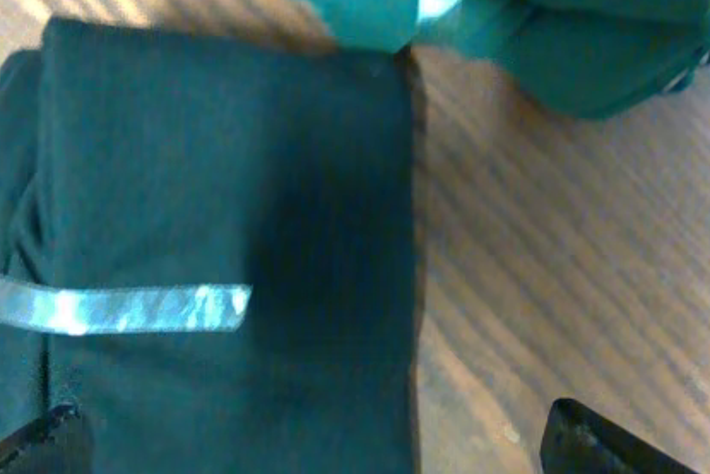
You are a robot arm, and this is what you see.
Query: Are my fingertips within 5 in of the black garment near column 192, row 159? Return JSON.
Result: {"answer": true}
